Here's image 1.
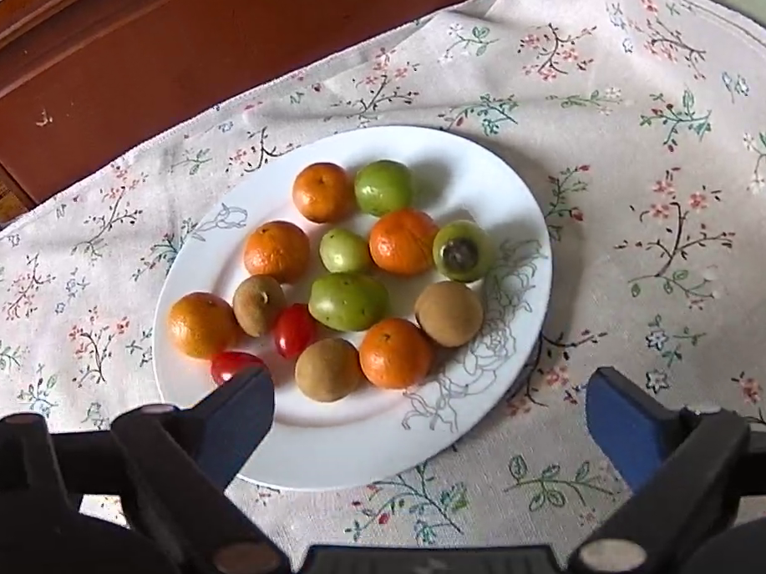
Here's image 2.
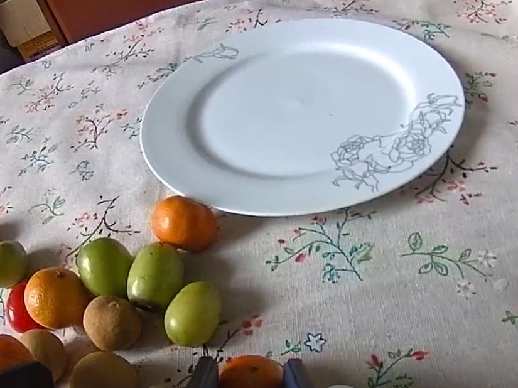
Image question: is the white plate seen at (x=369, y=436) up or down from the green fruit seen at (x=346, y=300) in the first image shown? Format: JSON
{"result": "down"}
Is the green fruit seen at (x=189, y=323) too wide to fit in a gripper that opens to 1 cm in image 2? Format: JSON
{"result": true}
